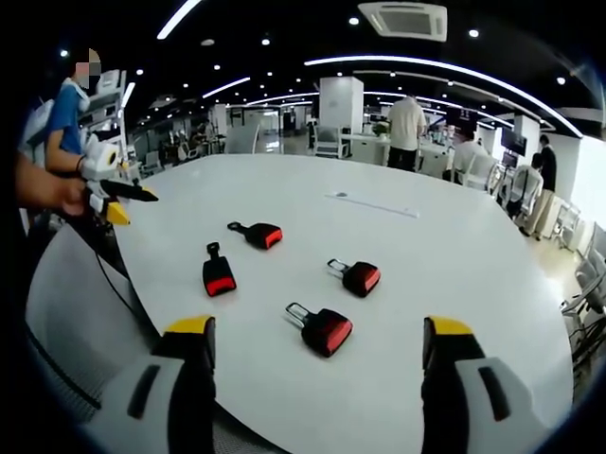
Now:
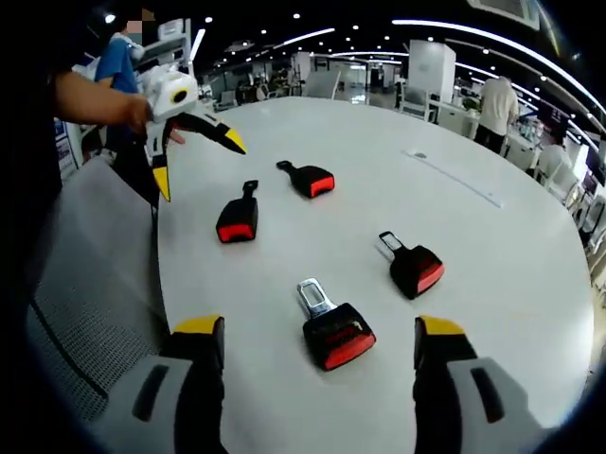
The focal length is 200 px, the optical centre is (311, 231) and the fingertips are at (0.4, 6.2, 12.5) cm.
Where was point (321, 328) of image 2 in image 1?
[314, 326]
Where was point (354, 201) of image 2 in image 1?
[300, 245]
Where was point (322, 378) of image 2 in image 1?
[326, 361]
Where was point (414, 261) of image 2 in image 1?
[357, 272]
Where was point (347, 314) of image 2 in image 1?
[328, 314]
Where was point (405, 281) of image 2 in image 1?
[356, 287]
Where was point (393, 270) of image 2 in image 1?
[345, 283]
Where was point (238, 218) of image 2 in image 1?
[219, 273]
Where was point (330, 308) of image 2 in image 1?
[315, 315]
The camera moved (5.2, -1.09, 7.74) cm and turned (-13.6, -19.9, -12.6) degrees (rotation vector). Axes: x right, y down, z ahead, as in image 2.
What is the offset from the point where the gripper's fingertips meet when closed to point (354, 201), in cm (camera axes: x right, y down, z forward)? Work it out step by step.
In image 1: (300, 245)
Lens distortion: too large to triangulate
Estimated depth ≈ 30.1 cm
Right of the camera ≈ 6.7 cm
Down from the camera ≈ -4.6 cm
From the fingertips = (right, down, depth) − fingertips = (6.7, -4.6, 30.1) − (0.4, 6.2, 12.5) = (6.3, -10.8, 17.6) cm
If I closed now, would that point be between the fingertips? no
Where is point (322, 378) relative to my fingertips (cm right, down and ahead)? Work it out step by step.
In image 1: (326, 361)
Lens distortion: too large to triangulate
Estimated depth ≈ 13.2 cm
Right of the camera ≈ 0.9 cm
Down from the camera ≈ 12.1 cm
From the fingertips = (right, down, depth) − fingertips = (0.9, 12.1, 13.2) − (0.4, 6.2, 12.5) = (0.5, 5.9, 0.7) cm
If I closed now, would that point be between the fingertips? no
